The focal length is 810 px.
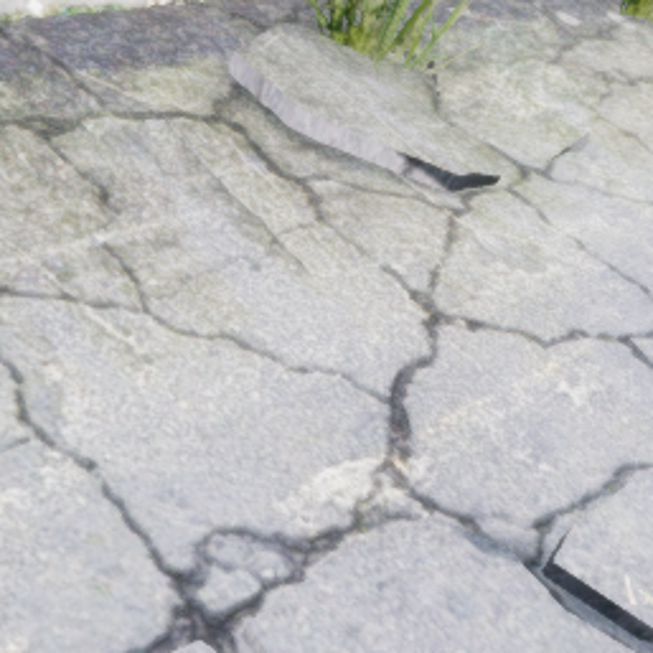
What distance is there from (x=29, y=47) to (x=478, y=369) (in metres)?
1.27

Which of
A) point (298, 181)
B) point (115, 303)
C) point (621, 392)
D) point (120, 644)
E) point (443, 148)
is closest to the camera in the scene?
point (120, 644)

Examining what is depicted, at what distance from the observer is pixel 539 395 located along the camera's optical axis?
161 cm

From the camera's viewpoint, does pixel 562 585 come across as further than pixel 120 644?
Yes

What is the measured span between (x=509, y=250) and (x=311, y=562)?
3.40ft

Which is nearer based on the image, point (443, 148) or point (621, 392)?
point (621, 392)

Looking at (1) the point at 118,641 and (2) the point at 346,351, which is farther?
(2) the point at 346,351

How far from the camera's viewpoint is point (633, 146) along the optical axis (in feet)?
8.40

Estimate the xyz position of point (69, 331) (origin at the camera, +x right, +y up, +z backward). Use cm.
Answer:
(-43, -2, -136)

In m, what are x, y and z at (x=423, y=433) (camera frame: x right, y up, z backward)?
(0.17, -0.20, -1.44)

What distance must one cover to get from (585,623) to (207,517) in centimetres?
59

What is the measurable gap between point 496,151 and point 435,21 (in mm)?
567

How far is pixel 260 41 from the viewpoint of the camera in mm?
2096

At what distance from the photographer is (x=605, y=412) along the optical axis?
5.35 ft

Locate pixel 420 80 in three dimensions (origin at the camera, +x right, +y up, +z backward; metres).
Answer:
(0.25, 0.65, -2.46)

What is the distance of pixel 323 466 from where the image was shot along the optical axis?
131 cm

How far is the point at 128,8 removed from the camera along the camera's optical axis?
2257mm

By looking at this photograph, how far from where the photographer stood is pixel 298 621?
41.1 inches

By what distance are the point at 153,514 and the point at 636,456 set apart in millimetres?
934

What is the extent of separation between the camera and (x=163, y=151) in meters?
1.84

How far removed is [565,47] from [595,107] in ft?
1.73

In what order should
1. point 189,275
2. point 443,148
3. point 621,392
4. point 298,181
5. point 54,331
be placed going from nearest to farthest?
1. point 54,331
2. point 189,275
3. point 621,392
4. point 298,181
5. point 443,148

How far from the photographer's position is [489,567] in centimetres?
121
